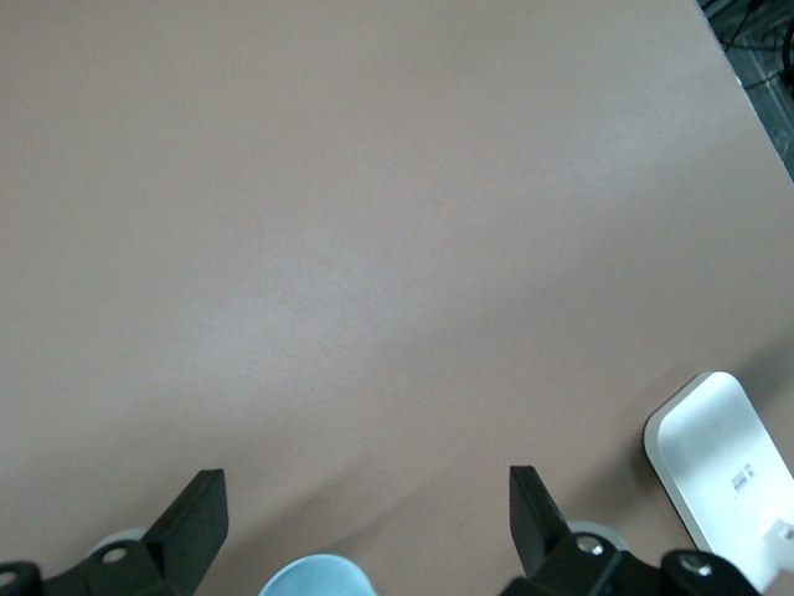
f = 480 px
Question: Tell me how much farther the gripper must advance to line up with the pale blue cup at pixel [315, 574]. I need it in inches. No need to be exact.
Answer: Roughly 4 in ahead of the tips.

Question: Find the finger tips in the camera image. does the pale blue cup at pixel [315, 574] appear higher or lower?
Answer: The pale blue cup at pixel [315, 574] is lower in the camera image.

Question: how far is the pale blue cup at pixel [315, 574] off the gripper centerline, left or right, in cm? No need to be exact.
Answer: For the pale blue cup at pixel [315, 574]: 4 cm to the left.

